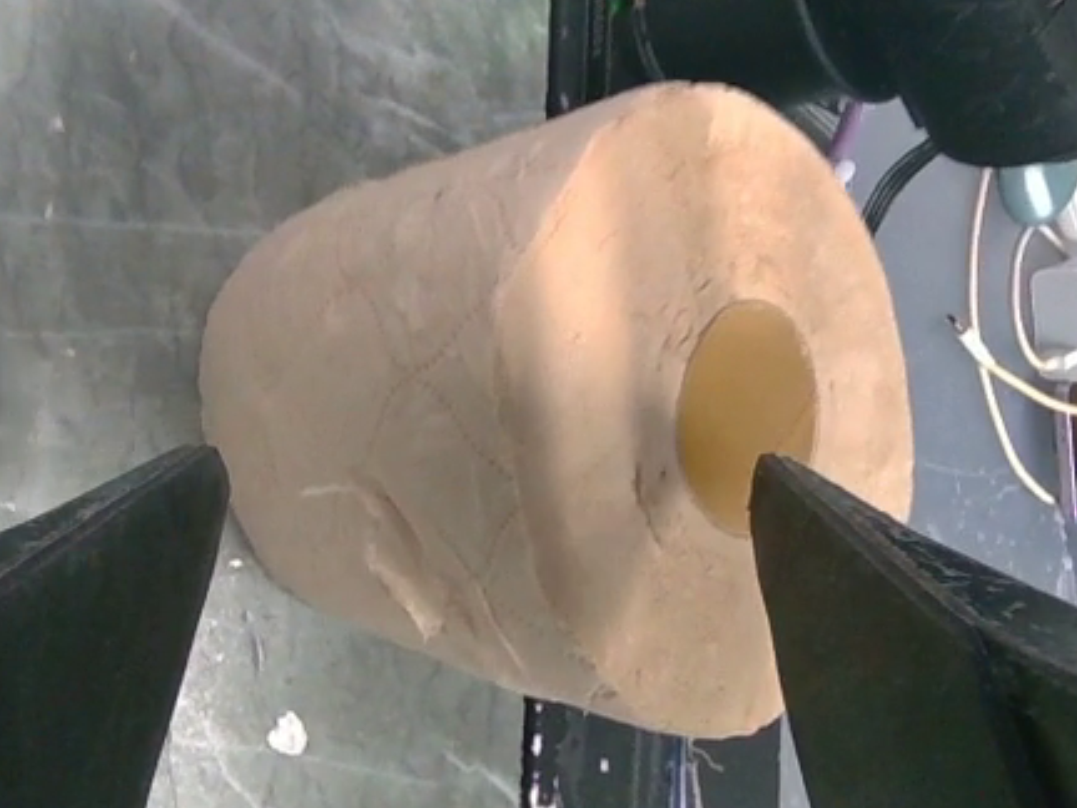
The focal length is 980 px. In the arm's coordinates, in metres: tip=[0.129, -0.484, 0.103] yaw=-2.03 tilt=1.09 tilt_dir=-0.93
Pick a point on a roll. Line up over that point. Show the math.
Roll: pixel (502, 377)
Where the gripper would land: (531, 481)
Error right in the picture ≈ -0.013 m
Error up in the picture ≈ 0.016 m
Picture right, in the arm's axes = (cos(yaw), sin(yaw)) = (cos(-2.03), sin(-2.03)) = (-0.443, -0.896)
Picture up, in the arm's axes = (-sin(yaw), cos(yaw)) = (0.896, -0.443)
Move = error right * picture right + error up * picture up = -0.013 * (-0.443, -0.896) + 0.016 * (0.896, -0.443) = (0.020, 0.005) m
Target = tip + move = (0.129, -0.484) + (0.020, 0.005) = (0.149, -0.479) m
Length of the move = sqrt(0.020^2 + 0.005^2) = 0.021 m
Lined up already (within 0.02 m)? 0.021 >= 0.02, so no
